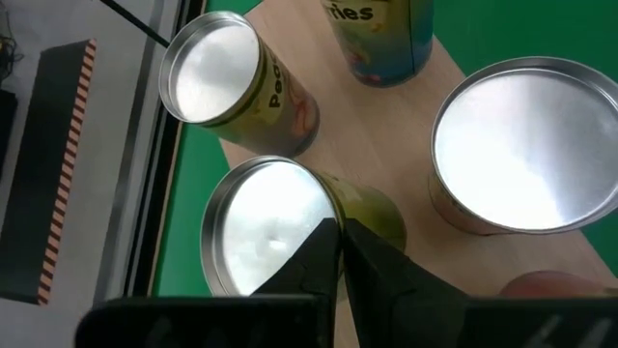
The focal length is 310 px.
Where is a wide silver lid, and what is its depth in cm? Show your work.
Location: (524, 146)
Opposite edges: (524, 58), (524, 229)
Size in pixels = 229 − 58 = 171 px
Real size ≈ 6.5 cm
Depth = focal length × real size ÷ size in pixels = 310 × 6.5 ÷ 171 = 11.8 cm
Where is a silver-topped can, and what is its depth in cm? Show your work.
Location: (233, 92)
Opposite edges: (201, 125), (277, 60)
Size in pixels = √((277 − 201)² + (125 − 60)²) = 100 px
Real size ≈ 5.8 cm
Depth = focal length × real size ÷ size in pixels = 310 × 5.8 ÷ 100 = 18.0 cm
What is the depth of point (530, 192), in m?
0.112
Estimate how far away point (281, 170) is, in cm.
13.0
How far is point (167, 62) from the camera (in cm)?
18.5
